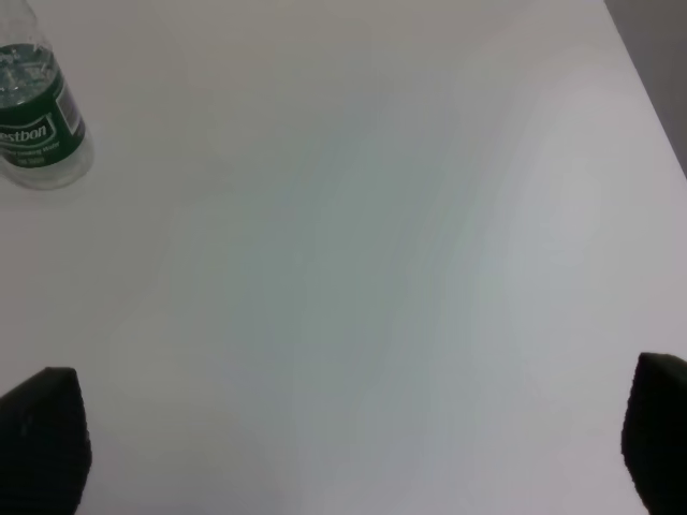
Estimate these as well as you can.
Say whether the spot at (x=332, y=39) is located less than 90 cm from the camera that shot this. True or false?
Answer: True.
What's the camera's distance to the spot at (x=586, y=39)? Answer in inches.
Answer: About 20.9 in.
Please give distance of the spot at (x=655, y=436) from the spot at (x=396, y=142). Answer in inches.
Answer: About 14.0 in.
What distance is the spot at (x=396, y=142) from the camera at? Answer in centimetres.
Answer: About 45.1 cm.
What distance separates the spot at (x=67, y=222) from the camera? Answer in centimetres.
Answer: About 39.1 cm.
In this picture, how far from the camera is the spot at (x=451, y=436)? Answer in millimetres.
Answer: About 336 mm.
